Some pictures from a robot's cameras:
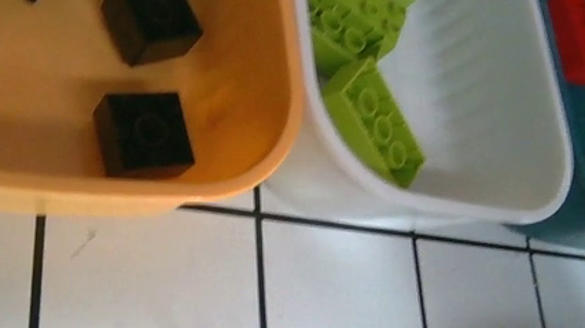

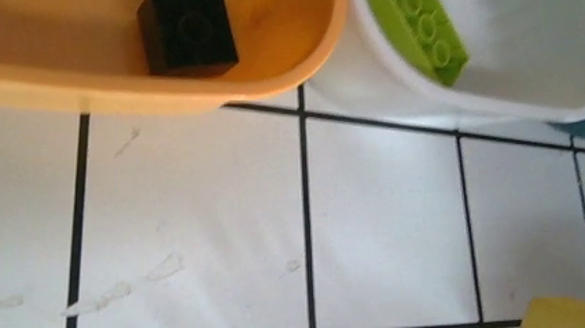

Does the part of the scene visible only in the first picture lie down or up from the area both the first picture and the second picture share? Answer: up
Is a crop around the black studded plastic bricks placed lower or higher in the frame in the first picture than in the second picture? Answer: lower
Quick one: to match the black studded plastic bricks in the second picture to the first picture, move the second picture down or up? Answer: down
